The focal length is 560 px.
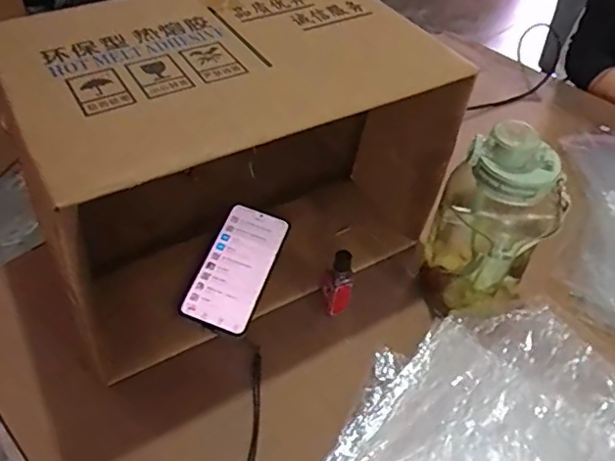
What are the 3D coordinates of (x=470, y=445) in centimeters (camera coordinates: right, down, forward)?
(14.5, 19.2, 51.5)

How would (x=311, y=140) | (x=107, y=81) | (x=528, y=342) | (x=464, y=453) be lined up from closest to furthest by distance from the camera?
(x=107, y=81) → (x=464, y=453) → (x=528, y=342) → (x=311, y=140)

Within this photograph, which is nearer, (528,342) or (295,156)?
(528,342)

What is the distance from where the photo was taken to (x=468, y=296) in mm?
601

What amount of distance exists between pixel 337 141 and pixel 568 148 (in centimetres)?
38.8

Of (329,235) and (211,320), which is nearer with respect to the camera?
(211,320)

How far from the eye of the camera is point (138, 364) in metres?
0.557

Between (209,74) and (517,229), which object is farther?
(517,229)

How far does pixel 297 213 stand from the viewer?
65.9 cm

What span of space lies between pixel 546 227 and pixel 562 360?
5.21 inches

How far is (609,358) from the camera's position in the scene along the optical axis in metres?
0.590

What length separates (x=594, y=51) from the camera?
3.302 feet

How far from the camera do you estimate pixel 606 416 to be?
53.7 centimetres

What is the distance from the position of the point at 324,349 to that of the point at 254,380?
0.270 feet

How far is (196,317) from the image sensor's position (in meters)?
0.579

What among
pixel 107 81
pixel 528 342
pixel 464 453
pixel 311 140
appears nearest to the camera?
pixel 107 81

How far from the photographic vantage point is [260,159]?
0.620 m

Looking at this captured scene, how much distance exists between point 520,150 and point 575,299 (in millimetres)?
241

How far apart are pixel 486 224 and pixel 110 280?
0.396 meters

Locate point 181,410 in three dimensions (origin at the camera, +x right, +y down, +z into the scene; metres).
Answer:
(-0.120, 0.171, 0.531)

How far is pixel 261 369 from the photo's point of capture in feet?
1.856

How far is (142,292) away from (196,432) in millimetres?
154

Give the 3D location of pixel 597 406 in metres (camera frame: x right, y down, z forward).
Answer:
(0.269, 0.163, 0.542)
